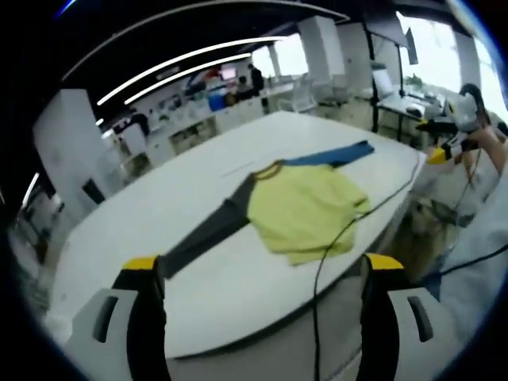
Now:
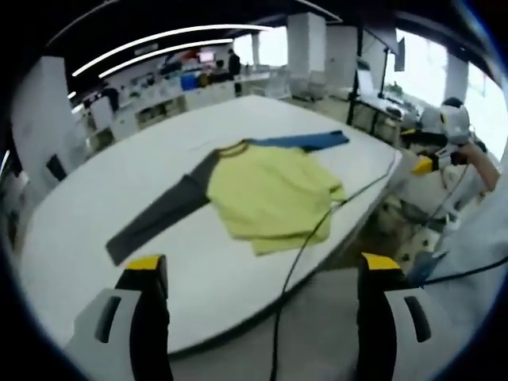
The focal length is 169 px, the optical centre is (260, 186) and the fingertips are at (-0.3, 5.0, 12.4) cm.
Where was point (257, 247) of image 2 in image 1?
[291, 260]
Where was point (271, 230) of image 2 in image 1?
[303, 244]
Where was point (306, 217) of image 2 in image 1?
[333, 230]
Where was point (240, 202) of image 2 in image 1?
[276, 222]
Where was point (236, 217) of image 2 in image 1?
[274, 234]
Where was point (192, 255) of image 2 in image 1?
[235, 269]
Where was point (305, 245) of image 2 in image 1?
[330, 255]
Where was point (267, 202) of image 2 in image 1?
[300, 220]
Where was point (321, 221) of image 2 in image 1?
[341, 233]
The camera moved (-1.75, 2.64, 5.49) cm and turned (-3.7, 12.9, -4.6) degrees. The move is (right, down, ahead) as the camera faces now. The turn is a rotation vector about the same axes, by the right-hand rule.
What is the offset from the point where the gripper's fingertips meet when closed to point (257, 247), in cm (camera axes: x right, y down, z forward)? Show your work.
In image 1: (291, 260)
Lens distortion: too large to triangulate
Depth ≈ 30.3 cm
Right of the camera ≈ -0.7 cm
Down from the camera ≈ 11.6 cm
Offset = (right, down, depth) − fingertips = (-0.7, 11.6, 30.3) − (-0.3, 5.0, 12.4) = (-0.4, 6.6, 17.9) cm
If I closed now, would that point be between the fingertips? no
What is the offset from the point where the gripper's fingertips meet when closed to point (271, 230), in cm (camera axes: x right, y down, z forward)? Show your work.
In image 1: (303, 244)
Lens distortion: too large to triangulate
Depth ≈ 32.3 cm
Right of the camera ≈ 2.0 cm
Down from the camera ≈ 8.7 cm
Offset = (right, down, depth) − fingertips = (2.0, 8.7, 32.3) − (-0.3, 5.0, 12.4) = (2.3, 3.7, 19.9) cm
If I closed now, would that point be between the fingertips? no
